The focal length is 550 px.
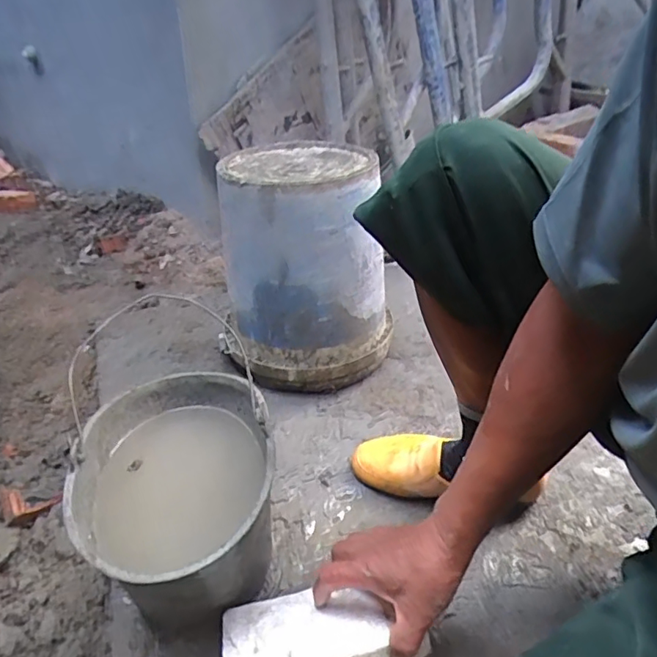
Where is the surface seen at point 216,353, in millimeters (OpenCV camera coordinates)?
(-213, 48, 1040)

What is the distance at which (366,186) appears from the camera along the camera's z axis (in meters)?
0.802

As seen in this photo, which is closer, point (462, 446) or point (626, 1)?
point (462, 446)

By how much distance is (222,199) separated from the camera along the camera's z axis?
83.7 centimetres

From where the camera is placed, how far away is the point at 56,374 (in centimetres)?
108.0

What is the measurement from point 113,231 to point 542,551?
4.715 feet

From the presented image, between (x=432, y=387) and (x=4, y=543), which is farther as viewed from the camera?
(x=432, y=387)

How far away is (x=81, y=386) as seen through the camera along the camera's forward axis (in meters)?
1.041

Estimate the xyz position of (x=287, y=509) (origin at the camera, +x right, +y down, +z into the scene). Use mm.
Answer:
(-54, 238, 717)

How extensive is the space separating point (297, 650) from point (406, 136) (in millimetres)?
1028

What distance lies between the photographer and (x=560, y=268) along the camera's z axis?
1.171 ft

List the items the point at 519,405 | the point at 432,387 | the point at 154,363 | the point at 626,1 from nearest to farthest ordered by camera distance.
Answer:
1. the point at 519,405
2. the point at 432,387
3. the point at 154,363
4. the point at 626,1

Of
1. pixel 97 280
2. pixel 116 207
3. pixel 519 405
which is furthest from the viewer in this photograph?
pixel 116 207

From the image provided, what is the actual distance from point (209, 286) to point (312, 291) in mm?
558

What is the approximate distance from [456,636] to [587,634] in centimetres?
29.3

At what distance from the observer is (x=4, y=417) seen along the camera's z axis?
0.980 m

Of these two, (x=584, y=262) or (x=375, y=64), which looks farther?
(x=375, y=64)

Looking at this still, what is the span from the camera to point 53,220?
1799 millimetres

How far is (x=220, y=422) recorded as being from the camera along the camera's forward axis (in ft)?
2.200

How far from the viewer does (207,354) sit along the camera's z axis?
104.1cm

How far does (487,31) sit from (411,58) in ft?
1.570

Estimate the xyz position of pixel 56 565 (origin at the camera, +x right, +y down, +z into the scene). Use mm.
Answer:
(-357, 312, 718)

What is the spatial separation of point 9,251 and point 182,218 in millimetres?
530
